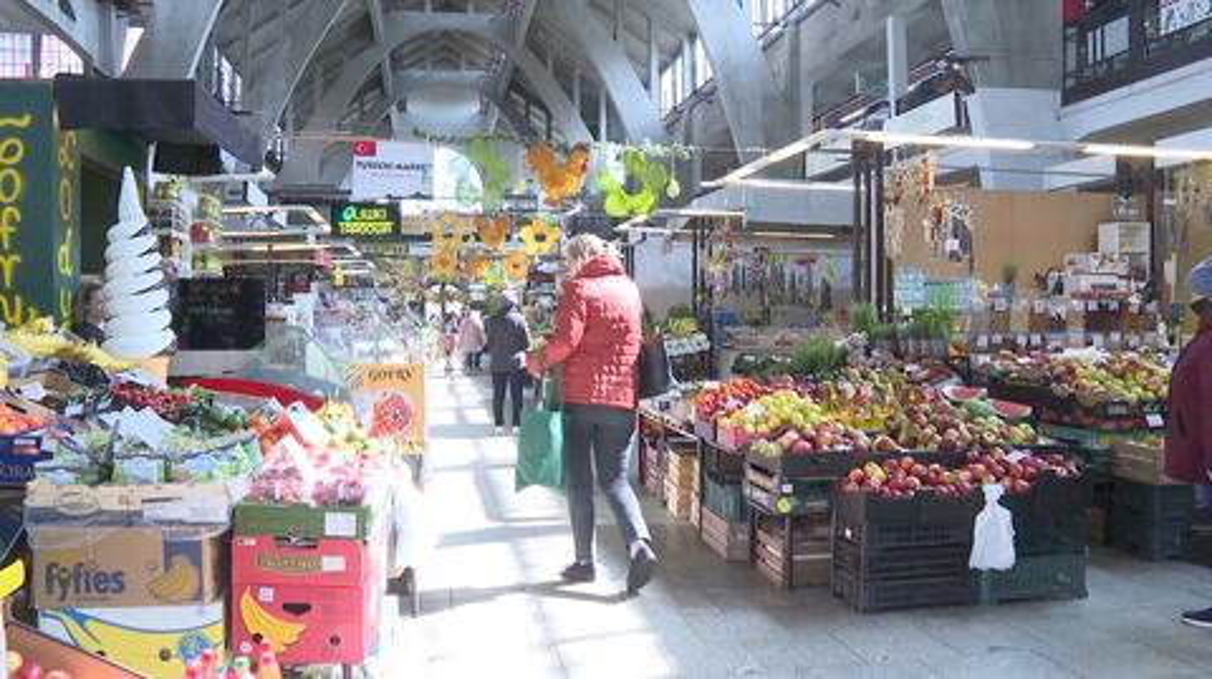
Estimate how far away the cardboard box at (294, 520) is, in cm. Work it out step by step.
Edge pixels: (232, 519), (372, 523)
True span ≈ 40.0 cm
Apparent span = √((372 - 232)² + (523 - 519)²) = 140 px
Focal length ≈ 1090 px
Depth = focal length × true span / apparent span = 1090 × 40.0 / 140 = 311.4 cm
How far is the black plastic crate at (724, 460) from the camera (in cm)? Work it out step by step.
Edge pixels: (700, 458), (743, 472)
True span ≈ 24.6 cm
Apparent span = √((743 - 700)² + (472 - 458)²) = 45 px
Depth = focal length × true span / apparent span = 1090 × 24.6 / 45 = 595.9 cm
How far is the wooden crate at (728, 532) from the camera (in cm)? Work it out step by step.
Edge pixels: (702, 507), (747, 560)
True span ≈ 35.8 cm
Apparent span = √((747 - 702)² + (560 - 507)²) = 70 px
Depth = focal length × true span / apparent span = 1090 × 35.8 / 70 = 557.5 cm
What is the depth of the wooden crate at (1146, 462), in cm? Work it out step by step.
Edge pixels: (1114, 473), (1174, 481)
True span ≈ 32.1 cm
Apparent span = √((1174 - 1114)² + (481 - 473)²) = 61 px
Depth = focal length × true span / apparent span = 1090 × 32.1 / 61 = 573.6 cm
